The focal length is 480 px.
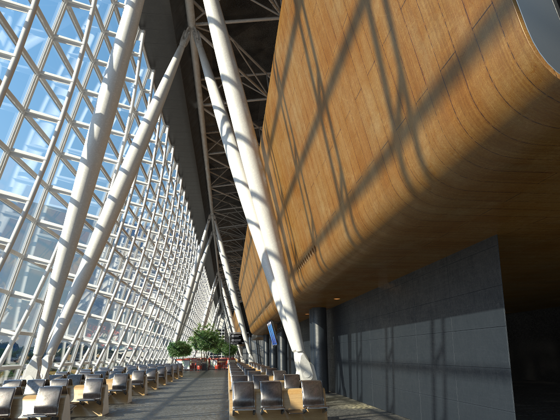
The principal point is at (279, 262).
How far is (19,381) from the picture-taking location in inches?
456

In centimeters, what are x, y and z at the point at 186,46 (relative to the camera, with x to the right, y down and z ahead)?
(-405, -937, 2094)

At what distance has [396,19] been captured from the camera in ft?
15.9

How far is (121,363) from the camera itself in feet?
96.5

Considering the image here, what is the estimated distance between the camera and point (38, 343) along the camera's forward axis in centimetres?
1323

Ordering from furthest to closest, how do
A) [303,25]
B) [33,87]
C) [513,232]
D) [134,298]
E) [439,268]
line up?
[134,298] → [33,87] → [439,268] → [303,25] → [513,232]

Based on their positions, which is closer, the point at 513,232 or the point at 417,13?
the point at 417,13

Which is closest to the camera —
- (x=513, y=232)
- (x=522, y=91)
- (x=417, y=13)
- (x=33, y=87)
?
(x=522, y=91)

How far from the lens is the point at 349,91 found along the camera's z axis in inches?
256

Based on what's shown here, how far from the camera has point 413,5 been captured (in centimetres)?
447

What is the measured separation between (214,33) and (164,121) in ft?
45.5

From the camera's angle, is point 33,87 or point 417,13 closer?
point 417,13

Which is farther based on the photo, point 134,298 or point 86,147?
point 134,298

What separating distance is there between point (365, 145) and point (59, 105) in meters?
11.2

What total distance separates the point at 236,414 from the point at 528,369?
19.1 metres

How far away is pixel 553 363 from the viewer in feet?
70.1

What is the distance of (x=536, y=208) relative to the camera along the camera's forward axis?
5675 millimetres

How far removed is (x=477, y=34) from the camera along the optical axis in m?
3.69

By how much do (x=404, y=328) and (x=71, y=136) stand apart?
12042mm

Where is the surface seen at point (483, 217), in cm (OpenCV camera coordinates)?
(256, -56, 605)

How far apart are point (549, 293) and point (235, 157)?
36.2ft

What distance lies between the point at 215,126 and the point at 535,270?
26779mm

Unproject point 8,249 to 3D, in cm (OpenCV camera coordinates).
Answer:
(-652, -32, 1158)
